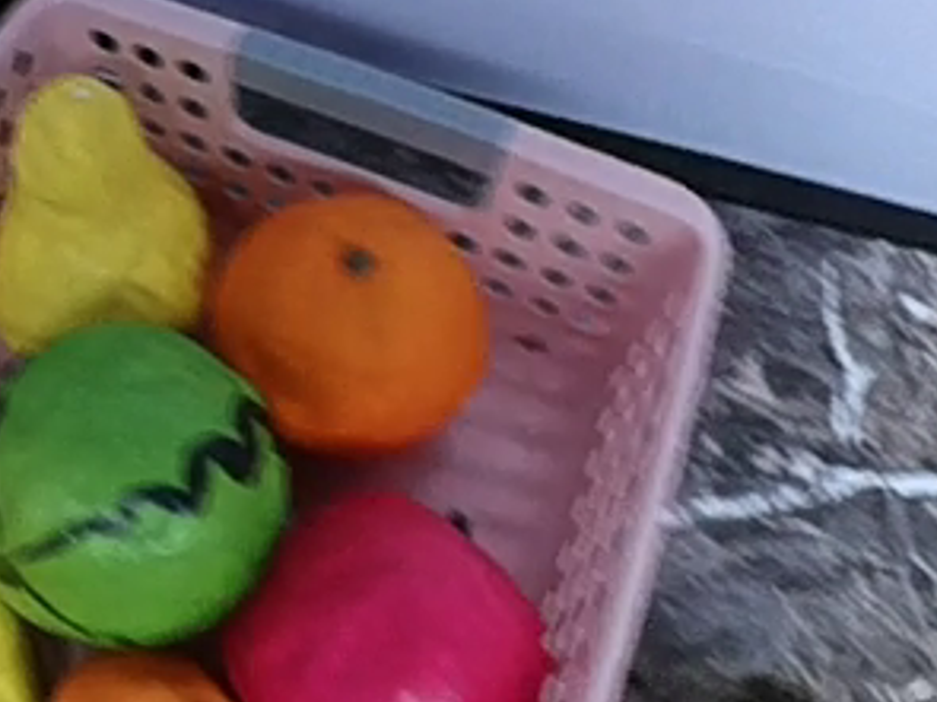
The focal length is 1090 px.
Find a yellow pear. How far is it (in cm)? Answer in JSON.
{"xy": [90, 217], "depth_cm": 27.8}
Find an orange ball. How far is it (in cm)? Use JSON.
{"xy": [350, 316], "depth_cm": 27.4}
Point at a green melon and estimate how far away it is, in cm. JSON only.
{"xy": [122, 484], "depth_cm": 22.4}
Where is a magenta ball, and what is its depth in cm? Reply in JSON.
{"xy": [385, 646], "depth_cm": 22.5}
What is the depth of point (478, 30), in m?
0.398
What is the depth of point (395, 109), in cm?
29.5
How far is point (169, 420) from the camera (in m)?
0.235
